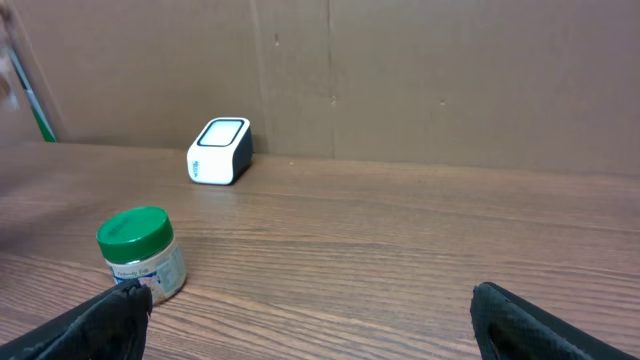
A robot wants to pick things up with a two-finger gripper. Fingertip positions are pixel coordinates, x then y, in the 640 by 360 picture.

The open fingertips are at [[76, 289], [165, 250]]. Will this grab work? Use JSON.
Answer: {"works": false, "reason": "finger_hits_object"}

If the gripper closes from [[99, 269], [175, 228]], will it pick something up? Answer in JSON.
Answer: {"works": true}

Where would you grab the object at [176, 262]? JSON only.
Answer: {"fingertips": [[94, 267], [183, 233]]}

